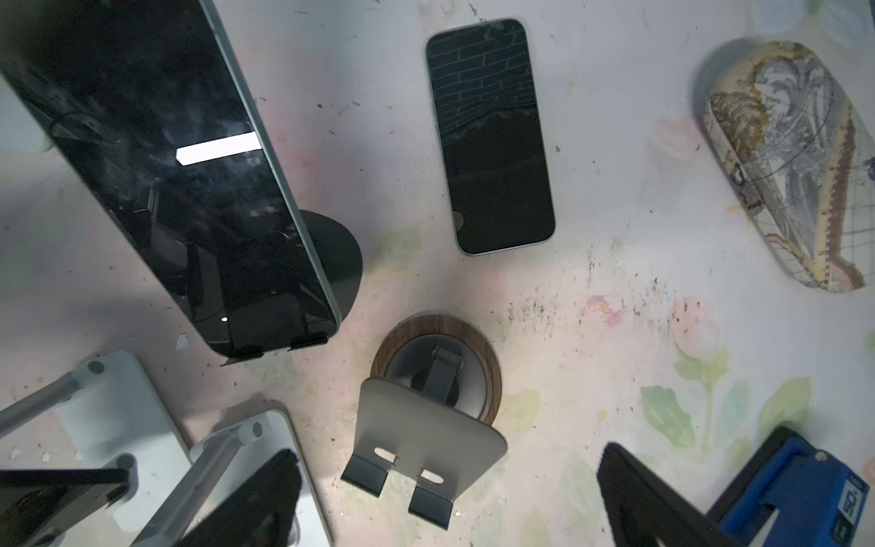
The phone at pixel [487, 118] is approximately seven centimetres in width.
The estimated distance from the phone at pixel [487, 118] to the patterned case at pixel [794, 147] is nineteen centimetres.
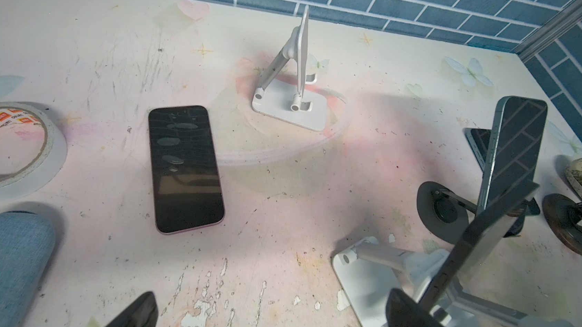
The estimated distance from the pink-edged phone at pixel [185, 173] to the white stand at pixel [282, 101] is seventeen centimetres.
